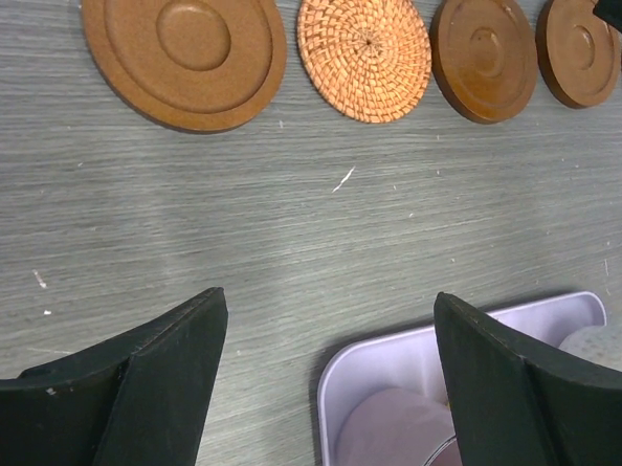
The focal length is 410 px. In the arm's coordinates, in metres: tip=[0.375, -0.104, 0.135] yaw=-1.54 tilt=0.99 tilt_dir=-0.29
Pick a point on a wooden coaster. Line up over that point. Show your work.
Wooden coaster: pixel (199, 65)
Where the gripper would land: (247, 286)
Gap right in the image: about -0.034 m
Gap up in the image: about 0.127 m
Image right, in the arm's axes = (cos(yaw), sin(yaw)) = (cos(-1.54), sin(-1.54)) = (0.031, -1.000)
Image up, in the arm's axes = (-sin(yaw), cos(yaw)) = (1.000, 0.031)
Move = gap right * image right + gap up * image up = -0.034 * (0.031, -1.000) + 0.127 * (1.000, 0.031) = (0.126, 0.038) m
Goal = tip + move = (0.375, -0.104) + (0.126, 0.038) = (0.501, -0.066) m
Distance to move = sqrt(0.126^2 + 0.038^2) = 0.132 m
Lined up to begin with (within 0.02 m)? 0.132 >= 0.02, so no
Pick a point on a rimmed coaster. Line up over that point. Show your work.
Rimmed coaster: pixel (578, 44)
Where the gripper would land: (247, 286)
Gap right in the image: about 0.305 m
Gap up in the image: about 0.224 m
Image right, in the arm's axes = (cos(yaw), sin(yaw)) = (cos(-1.54), sin(-1.54)) = (0.031, -1.000)
Image up, in the arm's axes = (-sin(yaw), cos(yaw)) = (1.000, 0.031)
Move = gap right * image right + gap up * image up = 0.305 * (0.031, -1.000) + 0.224 * (1.000, 0.031) = (0.233, -0.298) m
Goal = tip + move = (0.375, -0.104) + (0.233, -0.298) = (0.608, -0.402) m
Distance to move = sqrt(0.233^2 + (-0.298)^2) = 0.378 m
Lined up to begin with (within 0.02 m)? 0.378 >= 0.02, so no
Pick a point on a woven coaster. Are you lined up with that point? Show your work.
Woven coaster: pixel (363, 47)
Where the gripper would land: (247, 286)
Gap right in the image: about 0.074 m
Gap up in the image: about 0.164 m
Image right, in the arm's axes = (cos(yaw), sin(yaw)) = (cos(-1.54), sin(-1.54)) = (0.031, -1.000)
Image up, in the arm's axes = (-sin(yaw), cos(yaw)) = (1.000, 0.031)
Move = gap right * image right + gap up * image up = 0.074 * (0.031, -1.000) + 0.164 * (1.000, 0.031) = (0.166, -0.069) m
Goal = tip + move = (0.375, -0.104) + (0.166, -0.069) = (0.541, -0.173) m
Distance to move = sqrt(0.166^2 + (-0.069)^2) = 0.180 m
Lined up (within 0.02 m)? 0.180 >= 0.02, so no
